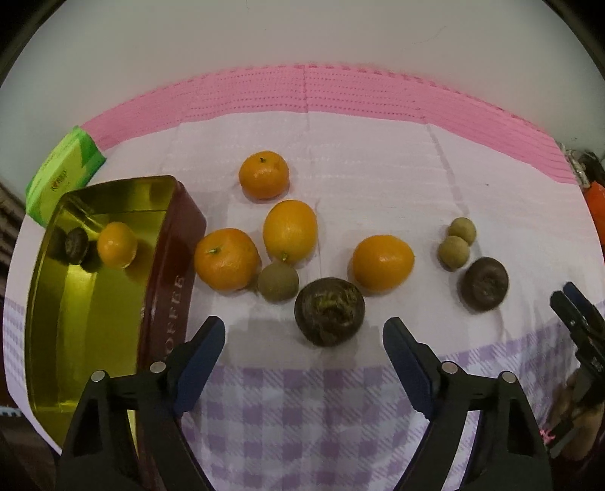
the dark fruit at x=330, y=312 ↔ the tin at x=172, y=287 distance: 9.4 cm
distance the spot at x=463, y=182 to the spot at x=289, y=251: 19.3 cm
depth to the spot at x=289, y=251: 14.0 cm
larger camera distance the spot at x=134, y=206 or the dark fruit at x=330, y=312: the spot at x=134, y=206
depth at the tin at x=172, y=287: 12.4 cm
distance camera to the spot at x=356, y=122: 21.6 cm
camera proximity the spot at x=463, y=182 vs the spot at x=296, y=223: the spot at x=296, y=223
